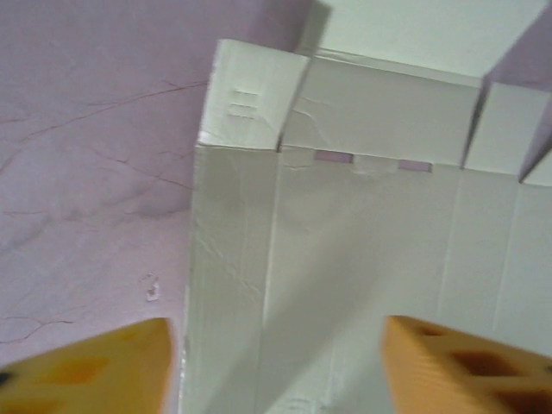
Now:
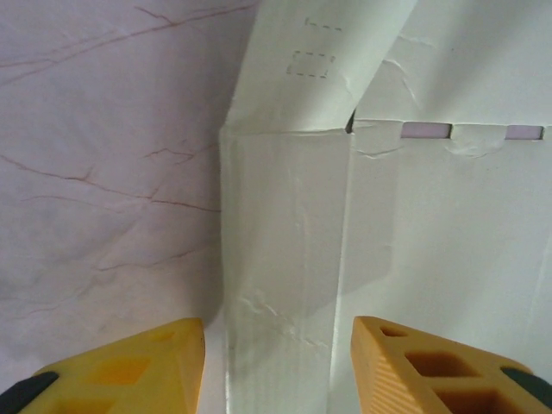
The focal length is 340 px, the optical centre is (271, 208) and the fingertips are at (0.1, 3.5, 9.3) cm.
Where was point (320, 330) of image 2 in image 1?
[254, 279]
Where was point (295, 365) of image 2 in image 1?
[235, 298]
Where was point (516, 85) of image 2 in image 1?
[402, 133]
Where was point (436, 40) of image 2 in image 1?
[333, 102]
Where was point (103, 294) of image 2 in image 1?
[126, 228]
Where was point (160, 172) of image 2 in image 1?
[165, 163]
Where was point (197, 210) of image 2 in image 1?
[183, 187]
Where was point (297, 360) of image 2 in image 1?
[237, 295]
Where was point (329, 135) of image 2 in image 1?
[264, 152]
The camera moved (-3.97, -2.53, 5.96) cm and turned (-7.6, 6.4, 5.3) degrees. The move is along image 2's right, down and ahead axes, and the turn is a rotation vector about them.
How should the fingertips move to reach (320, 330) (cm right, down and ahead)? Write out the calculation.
Match in image 1: (254, 279)
Lens distortion: small
Corrected for the turn = (254, 279) rotated by (7.6, -6.4, -5.3) degrees = (221, 236)
Shift in x = 221 - 320 = -99 px
Pixels from centre = 221 - 271 = -50 px
Depth = (focal length · move right - pixels from centre · move ahead) / shift = (340 · (-3.97) - (-50) · 5.96) / (-99) = (-1349.8 - (-298)) / (-99) = -1051.8 / (-99) = 10.6 cm
Right of the camera = (x - centre x) · depth / focal length = (320 - 271) · 10.6 / 340 = 1.5 cm
Down from the camera = (y - centre y) · depth / focal length = (330 - 208) · 10.6 / 340 = 3.8 cm
Offset = (right, down, depth) - fingertips = (1.5, 3.8, 10.6) - (0.1, 3.5, 9.3) = (1.4, 0.3, 1.3) cm
Would closing now pinch that exact spot? maybe
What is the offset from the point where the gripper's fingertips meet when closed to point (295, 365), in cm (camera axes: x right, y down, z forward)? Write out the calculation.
Match in image 1: (235, 298)
Lens distortion: small
Corrected for the turn = (235, 298) rotated by (7.6, -6.4, -5.3) degrees = (204, 257)
Shift in y = 257 - 365 = -108 px
Pixels from centre = 257 - 208 = 49 px
Depth = (focal length · move down - pixels from centre · move ahead) / shift = (340 · (-2.53) - 49 · 5.96) / (-108) = (-860.2 - 292.04) / (-108) = -1152.24 / (-108) = 10.7 cm
Right of the camera = (x - centre x) · depth / focal length = (295 - 271) · 10.7 / 340 = 0.8 cm
Down from the camera = (y - centre y) · depth / focal length = (365 - 208) · 10.7 / 340 = 4.9 cm
Offset = (right, down, depth) - fingertips = (0.8, 4.9, 10.7) - (0.1, 3.5, 9.3) = (0.7, 1.4, 1.4) cm
Would closing now pinch that exact spot? no
